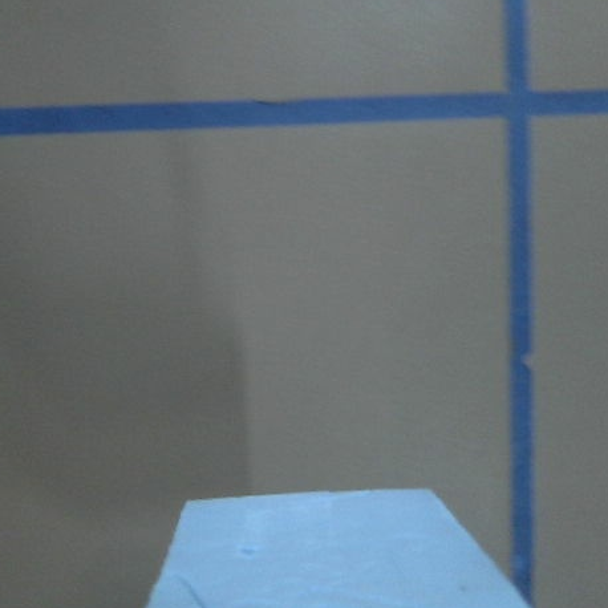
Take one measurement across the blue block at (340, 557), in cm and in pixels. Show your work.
Real size ≈ 6.8 cm
Endpoints: (167, 557), (487, 557)
Size in the image = 487 - 167 = 320 px
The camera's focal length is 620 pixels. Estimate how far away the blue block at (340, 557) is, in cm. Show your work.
Depth = focal length × real size / size in the image = 620 × 6.8 / 320 = 13.2 cm
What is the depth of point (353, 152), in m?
0.24
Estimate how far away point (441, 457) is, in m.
0.25
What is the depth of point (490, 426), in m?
0.25
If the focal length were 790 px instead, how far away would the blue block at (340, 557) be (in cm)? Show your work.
Depth = focal length × real size / size in the image = 790 × 6.8 / 320 = 16.8 cm
